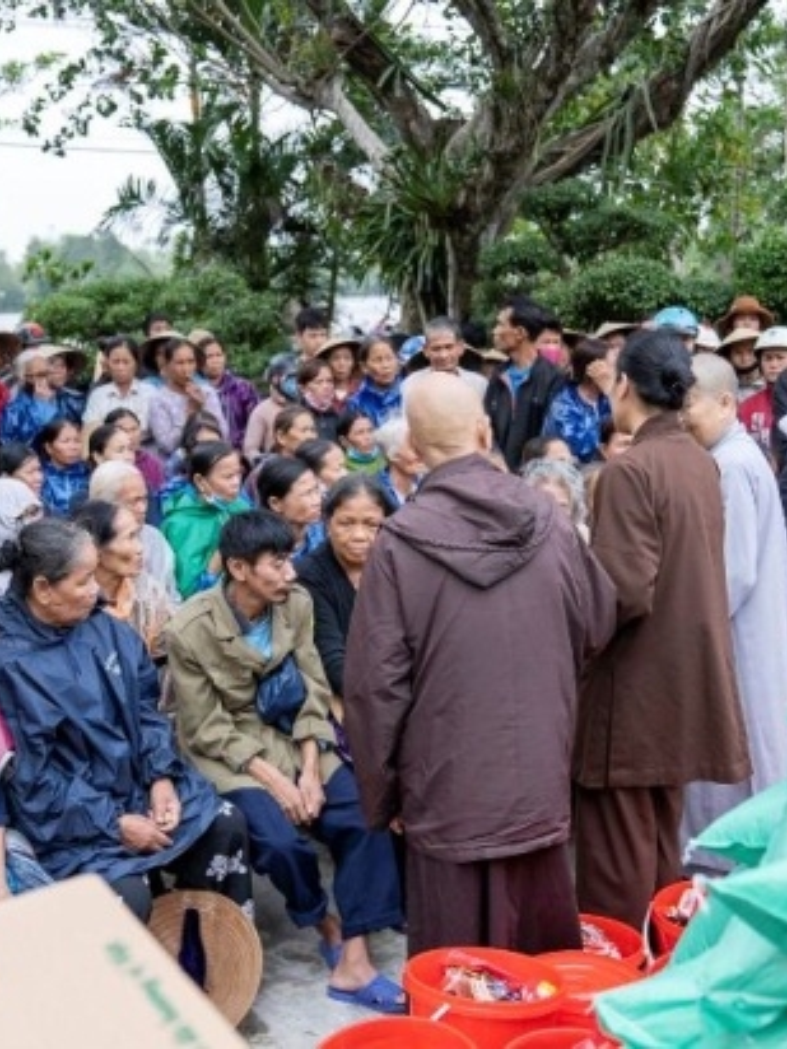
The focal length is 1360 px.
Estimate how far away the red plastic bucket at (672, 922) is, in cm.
278.9
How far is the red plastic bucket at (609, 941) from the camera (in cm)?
307.4
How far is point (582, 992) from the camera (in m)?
2.662
